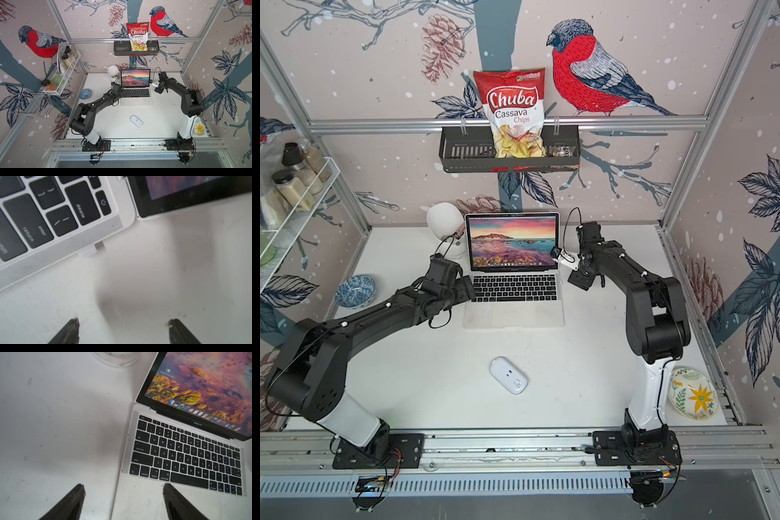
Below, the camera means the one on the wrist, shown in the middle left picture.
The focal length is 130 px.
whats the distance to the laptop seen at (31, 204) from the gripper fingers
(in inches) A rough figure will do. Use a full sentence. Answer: The distance from the fingertips to the laptop seen at (31, 204) is 4 inches.
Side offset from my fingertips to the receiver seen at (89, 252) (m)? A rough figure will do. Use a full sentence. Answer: The lateral offset of the receiver seen at (89, 252) from the gripper fingertips is 0.03 meters to the left.
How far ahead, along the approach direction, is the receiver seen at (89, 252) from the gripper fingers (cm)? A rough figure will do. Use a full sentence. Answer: The receiver seen at (89, 252) lies ahead of the gripper tips, along the gripper axis, by 3 centimeters.
